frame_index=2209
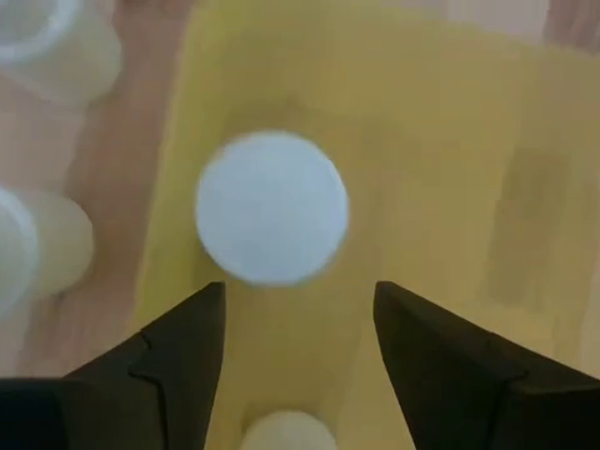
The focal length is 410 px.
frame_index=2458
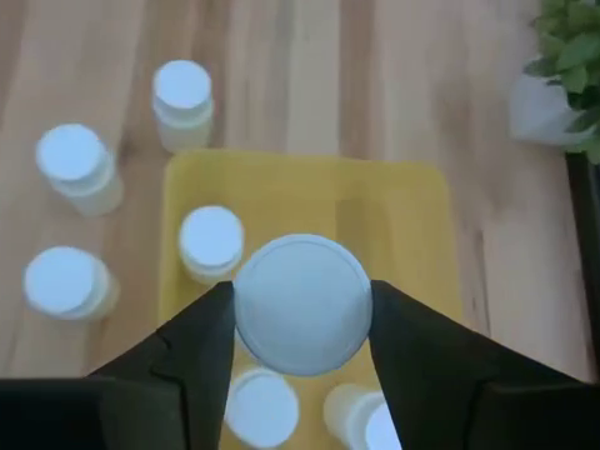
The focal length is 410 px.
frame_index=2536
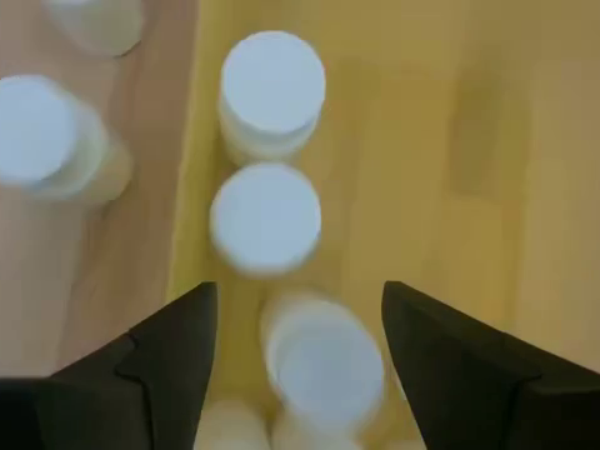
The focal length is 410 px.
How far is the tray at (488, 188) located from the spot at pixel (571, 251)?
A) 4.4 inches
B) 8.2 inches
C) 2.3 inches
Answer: C
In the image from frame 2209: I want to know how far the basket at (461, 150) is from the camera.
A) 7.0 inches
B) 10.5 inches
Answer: A
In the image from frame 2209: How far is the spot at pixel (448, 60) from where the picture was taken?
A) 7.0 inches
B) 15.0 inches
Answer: A
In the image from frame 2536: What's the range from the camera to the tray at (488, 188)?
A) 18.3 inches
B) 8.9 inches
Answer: B
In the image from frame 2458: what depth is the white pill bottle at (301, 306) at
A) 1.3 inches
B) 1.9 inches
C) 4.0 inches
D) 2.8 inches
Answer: C
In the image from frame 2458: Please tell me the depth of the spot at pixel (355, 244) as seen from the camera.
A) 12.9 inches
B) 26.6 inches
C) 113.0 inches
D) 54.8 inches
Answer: A
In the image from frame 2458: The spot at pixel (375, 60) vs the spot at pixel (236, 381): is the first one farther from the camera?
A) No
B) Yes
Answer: B
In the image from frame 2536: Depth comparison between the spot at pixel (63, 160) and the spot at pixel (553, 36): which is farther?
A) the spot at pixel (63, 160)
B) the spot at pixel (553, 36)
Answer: B
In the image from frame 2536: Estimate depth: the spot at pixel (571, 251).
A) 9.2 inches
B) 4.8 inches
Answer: A
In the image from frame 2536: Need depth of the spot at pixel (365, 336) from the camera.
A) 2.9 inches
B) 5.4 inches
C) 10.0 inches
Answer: B
